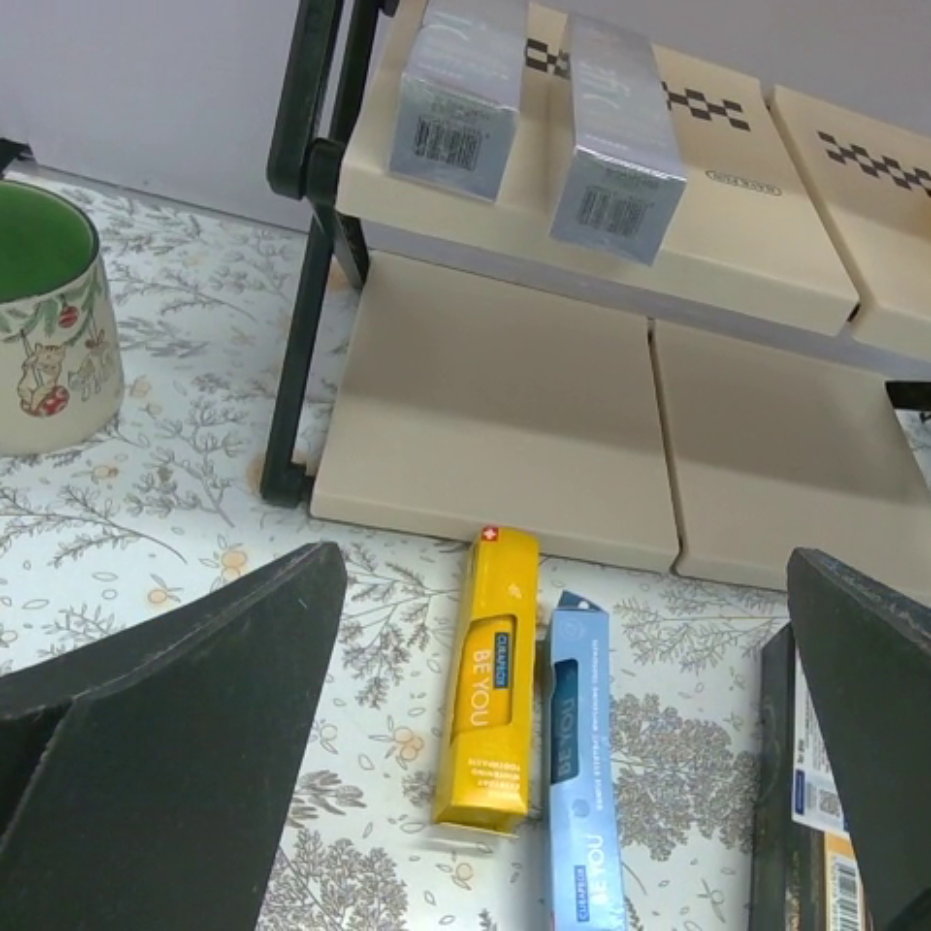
Query: For reaching the silver carton seen at (458, 111), does the fern-printed table cover seen at (152, 514) go up or down in the picture?
Result: up
Query: Along the camera's depth axis, is the silver carton seen at (458, 111) farther or closer than the fern-printed table cover seen at (152, 514)?
Result: closer
Query: In which horizontal direction in the image should the gripper be moved to increase its clearance from the silver carton seen at (458, 111)?
Result: right
Query: Left or right: which way does the fern-printed table cover seen at (152, 514) travel to reach the silver carton seen at (458, 111) in this shot?
Result: right
